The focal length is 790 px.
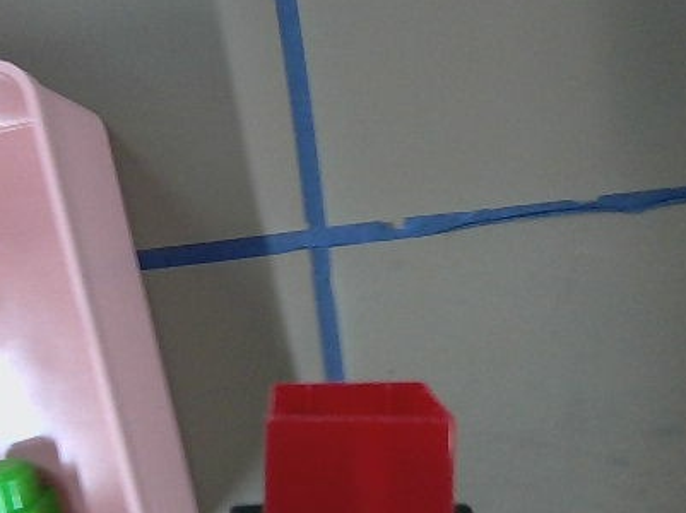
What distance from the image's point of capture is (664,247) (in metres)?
0.373

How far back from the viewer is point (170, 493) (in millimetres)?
350

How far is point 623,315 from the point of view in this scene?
37.8 centimetres

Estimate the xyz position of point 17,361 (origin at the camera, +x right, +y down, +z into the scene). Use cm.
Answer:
(-16.3, 5.3, 38.9)

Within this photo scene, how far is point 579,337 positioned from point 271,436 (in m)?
0.279

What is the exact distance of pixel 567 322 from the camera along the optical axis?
0.379 m

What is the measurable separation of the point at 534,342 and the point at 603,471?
0.234 ft

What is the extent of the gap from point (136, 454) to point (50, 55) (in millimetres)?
194

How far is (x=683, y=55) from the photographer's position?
362mm

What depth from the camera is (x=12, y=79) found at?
27.3 centimetres

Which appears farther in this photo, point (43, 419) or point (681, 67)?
point (43, 419)

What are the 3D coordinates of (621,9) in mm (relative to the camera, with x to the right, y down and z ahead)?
(124, -110, 360)

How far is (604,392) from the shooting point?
0.382 m

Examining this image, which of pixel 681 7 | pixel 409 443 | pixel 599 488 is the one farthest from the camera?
pixel 599 488

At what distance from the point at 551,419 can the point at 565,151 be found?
5.02 inches

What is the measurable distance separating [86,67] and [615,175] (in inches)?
9.91

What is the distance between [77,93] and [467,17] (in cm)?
18.6

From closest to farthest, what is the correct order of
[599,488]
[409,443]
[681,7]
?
[409,443], [681,7], [599,488]

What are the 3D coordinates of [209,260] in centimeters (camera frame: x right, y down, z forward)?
(-6.5, 0.2, 38.0)

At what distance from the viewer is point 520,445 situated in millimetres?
386

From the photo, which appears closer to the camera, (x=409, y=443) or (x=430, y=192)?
(x=409, y=443)

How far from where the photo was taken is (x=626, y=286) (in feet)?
1.233
